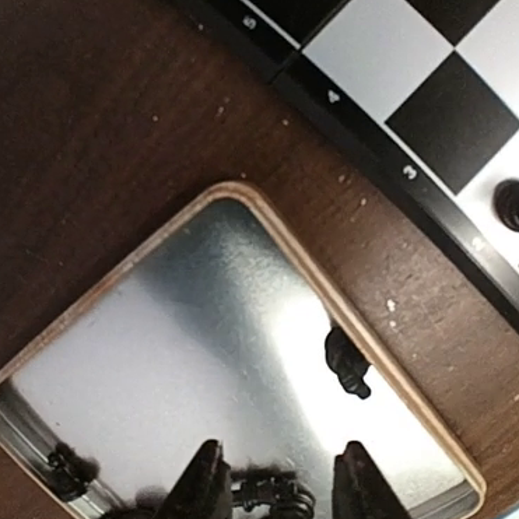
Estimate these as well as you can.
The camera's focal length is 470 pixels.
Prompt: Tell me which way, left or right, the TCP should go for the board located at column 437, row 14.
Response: right

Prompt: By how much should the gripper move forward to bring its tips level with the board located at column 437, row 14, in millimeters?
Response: roughly 76 millimeters

